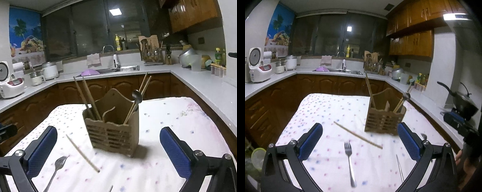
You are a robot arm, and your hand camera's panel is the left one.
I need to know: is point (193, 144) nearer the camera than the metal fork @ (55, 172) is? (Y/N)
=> N
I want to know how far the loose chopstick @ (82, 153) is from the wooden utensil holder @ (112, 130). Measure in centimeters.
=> They're about 14.0 centimeters apart.
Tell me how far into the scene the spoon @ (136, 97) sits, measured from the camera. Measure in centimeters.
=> 29.9 centimeters, roughly.
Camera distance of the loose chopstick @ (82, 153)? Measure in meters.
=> The camera is 0.354 meters from the loose chopstick @ (82, 153).
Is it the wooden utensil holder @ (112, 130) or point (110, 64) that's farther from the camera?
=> Looks like point (110, 64).
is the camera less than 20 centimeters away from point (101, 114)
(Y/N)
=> N
